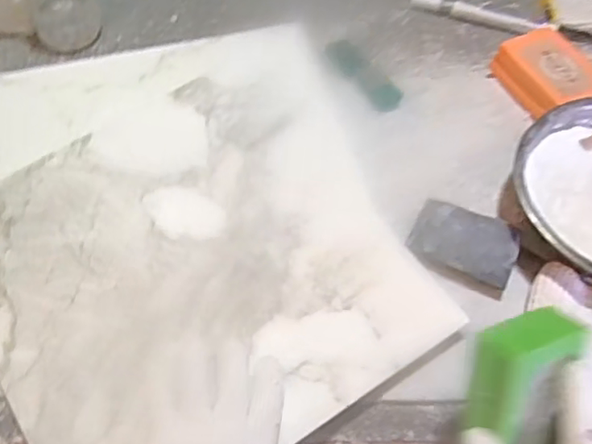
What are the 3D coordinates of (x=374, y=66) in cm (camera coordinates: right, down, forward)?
(7.0, -14.5, 57.7)

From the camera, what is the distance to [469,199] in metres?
0.51

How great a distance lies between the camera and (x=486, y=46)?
620 mm

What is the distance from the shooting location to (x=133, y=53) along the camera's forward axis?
566 mm

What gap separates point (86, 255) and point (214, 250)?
98 millimetres

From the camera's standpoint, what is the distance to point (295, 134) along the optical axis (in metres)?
0.51

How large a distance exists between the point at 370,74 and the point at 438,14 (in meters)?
0.13

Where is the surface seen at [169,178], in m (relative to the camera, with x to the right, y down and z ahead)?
(-0.105, -0.035, 0.471)

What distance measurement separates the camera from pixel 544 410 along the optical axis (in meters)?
0.34

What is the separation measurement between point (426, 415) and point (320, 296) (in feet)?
0.37

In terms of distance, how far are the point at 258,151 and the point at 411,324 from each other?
18.5 centimetres

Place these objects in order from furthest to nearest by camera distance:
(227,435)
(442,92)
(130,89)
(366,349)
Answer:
(442,92)
(130,89)
(366,349)
(227,435)

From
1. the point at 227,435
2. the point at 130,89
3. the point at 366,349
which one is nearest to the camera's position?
the point at 227,435

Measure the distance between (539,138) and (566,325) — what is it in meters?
0.20

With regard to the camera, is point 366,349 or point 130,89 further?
point 130,89

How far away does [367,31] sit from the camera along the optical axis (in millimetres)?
616

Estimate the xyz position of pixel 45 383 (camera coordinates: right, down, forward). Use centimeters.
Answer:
(-17.5, 11.2, 38.2)

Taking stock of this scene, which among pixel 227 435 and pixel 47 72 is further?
pixel 47 72

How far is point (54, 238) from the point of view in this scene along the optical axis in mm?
434

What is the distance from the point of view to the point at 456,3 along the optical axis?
0.63 meters

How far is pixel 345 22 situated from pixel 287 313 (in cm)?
33.8

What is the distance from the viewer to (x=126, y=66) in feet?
1.80

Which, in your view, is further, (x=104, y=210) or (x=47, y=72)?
(x=47, y=72)
